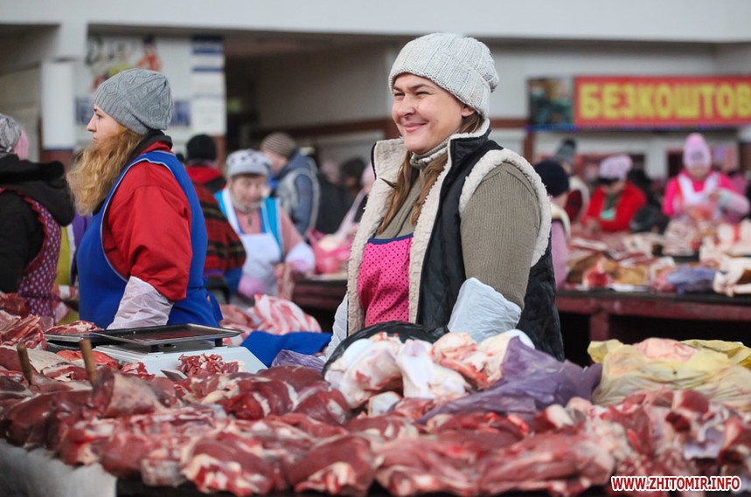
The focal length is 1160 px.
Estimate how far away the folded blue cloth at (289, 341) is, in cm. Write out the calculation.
Edges: (241, 343), (327, 345)
Real size ≈ 33.5 cm
Size in pixels = √((327 - 241)² + (345 - 343)²) = 86 px
Depth = focal length × real size / size in pixels = 1160 × 33.5 / 86 = 451.9 cm
